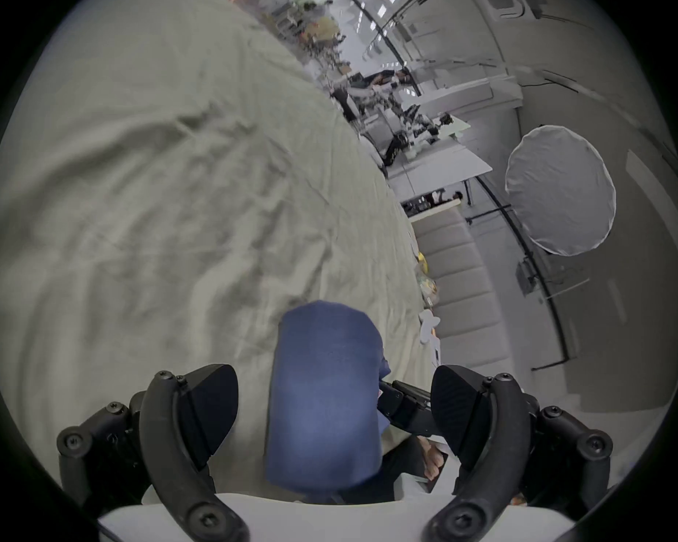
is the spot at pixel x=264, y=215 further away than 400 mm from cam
no

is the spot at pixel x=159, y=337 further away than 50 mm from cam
yes

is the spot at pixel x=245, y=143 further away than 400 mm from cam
no

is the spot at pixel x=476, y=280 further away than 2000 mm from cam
no

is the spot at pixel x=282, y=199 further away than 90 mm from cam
yes

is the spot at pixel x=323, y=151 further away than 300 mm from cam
yes

